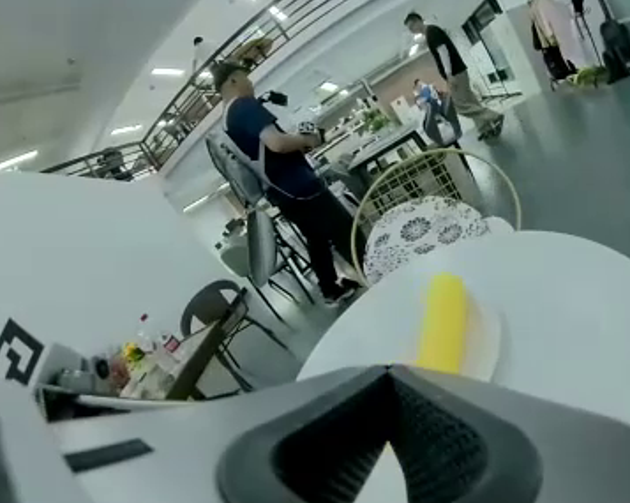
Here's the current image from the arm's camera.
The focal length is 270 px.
Farther one, pixel (397, 297) or the corn located at (442, 320)? Answer: pixel (397, 297)
distance from pixel (397, 297) to the plate located at (487, 336)? Answer: roughly 0.18 metres
Depth of the plate located at (487, 336) from the viewer? Answer: roughly 0.25 metres
Compare pixel (306, 85) with pixel (577, 83): which one is closer to the camera? Answer: pixel (577, 83)
